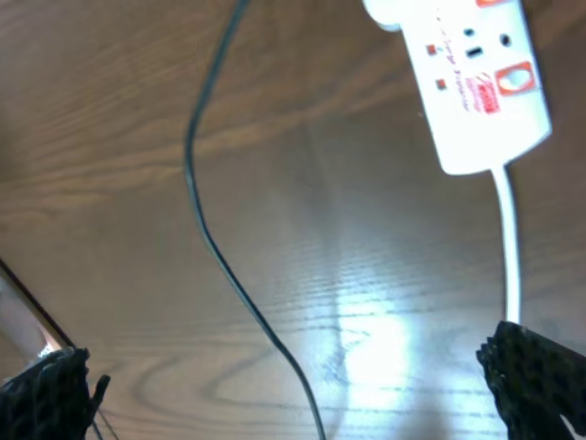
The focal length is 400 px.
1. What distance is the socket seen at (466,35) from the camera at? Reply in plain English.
Depth: 24.3 centimeters.
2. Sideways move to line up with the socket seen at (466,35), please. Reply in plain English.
Should be 11.7 centimeters right.
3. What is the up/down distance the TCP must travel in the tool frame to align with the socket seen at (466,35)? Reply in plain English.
That's 7.3 centimeters up, gripper frame.
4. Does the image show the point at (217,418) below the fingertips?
Yes.
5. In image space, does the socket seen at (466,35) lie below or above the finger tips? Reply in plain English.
The socket seen at (466,35) appears above the finger tips in the image.
